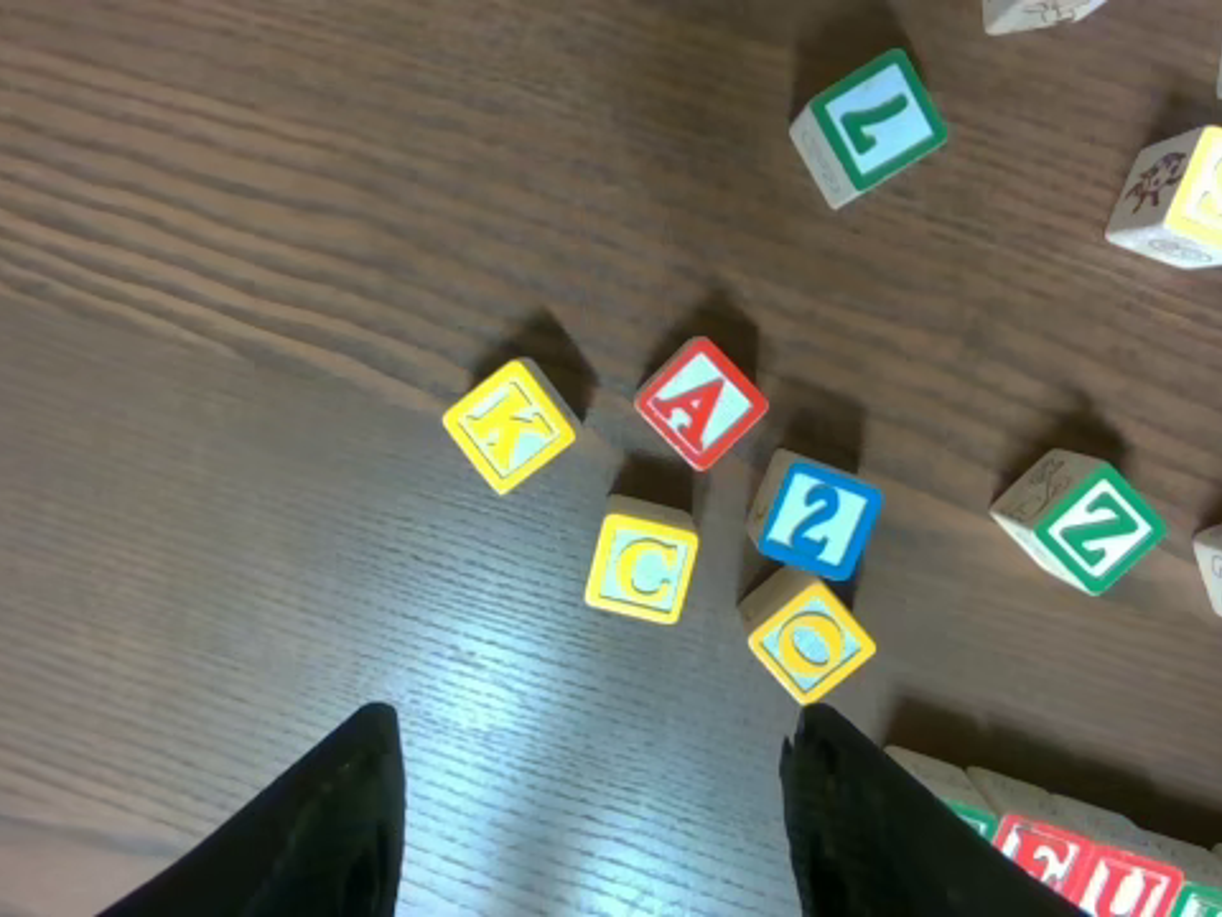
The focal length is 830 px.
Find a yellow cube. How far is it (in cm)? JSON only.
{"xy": [510, 424], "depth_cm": 24.7}
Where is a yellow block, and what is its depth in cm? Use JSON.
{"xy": [810, 640], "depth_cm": 25.3}
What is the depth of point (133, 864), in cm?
30.9
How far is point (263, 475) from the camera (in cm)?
28.4
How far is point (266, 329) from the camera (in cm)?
27.7
